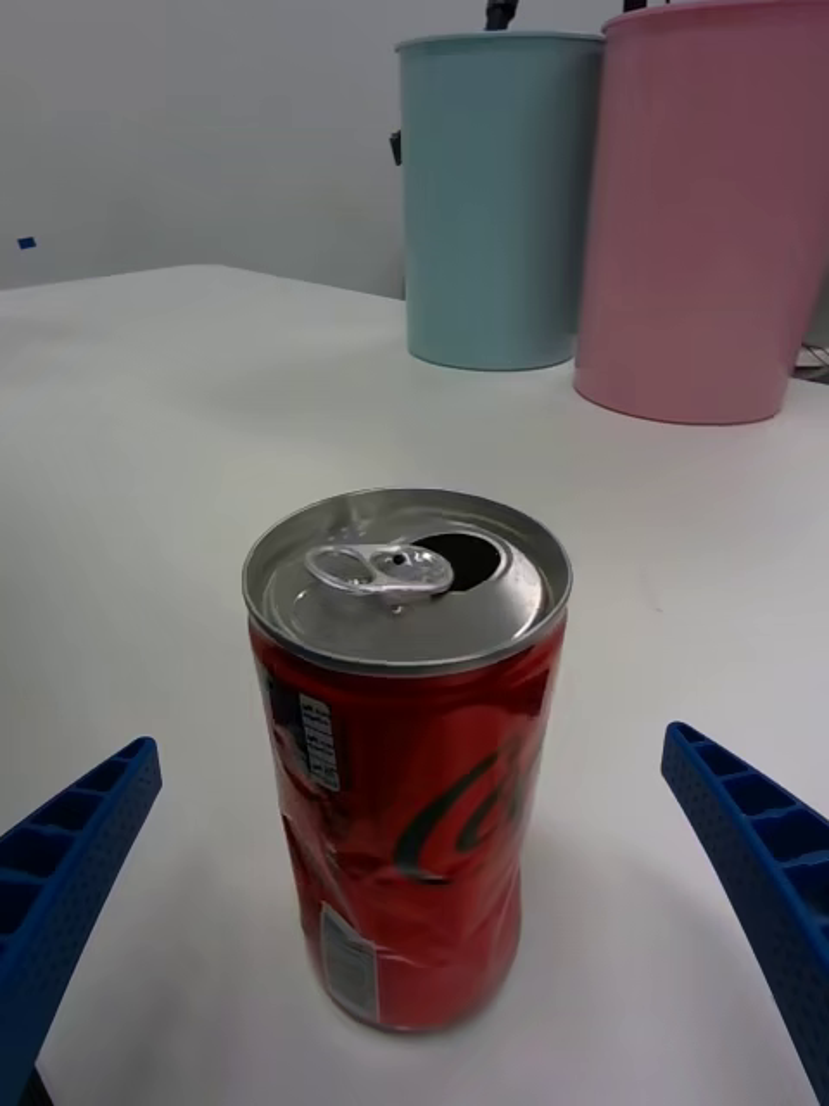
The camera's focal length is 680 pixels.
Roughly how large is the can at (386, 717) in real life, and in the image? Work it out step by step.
Physical span ≈ 11.0 cm
Edges: (345, 1010), (419, 490)
Apparent span = √((419 - 345)² + (1010 - 490)²) = 525 px
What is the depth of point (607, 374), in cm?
46.2
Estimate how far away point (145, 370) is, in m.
0.56
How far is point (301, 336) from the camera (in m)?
0.65
